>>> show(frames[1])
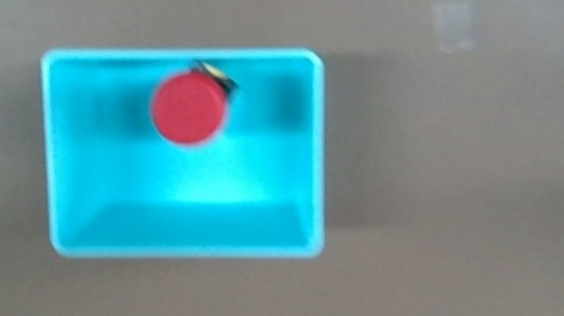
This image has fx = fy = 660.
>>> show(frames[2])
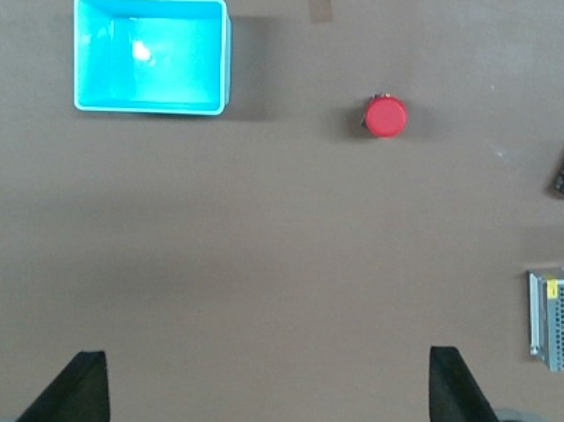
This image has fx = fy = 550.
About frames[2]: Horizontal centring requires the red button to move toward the left.
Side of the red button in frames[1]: left.
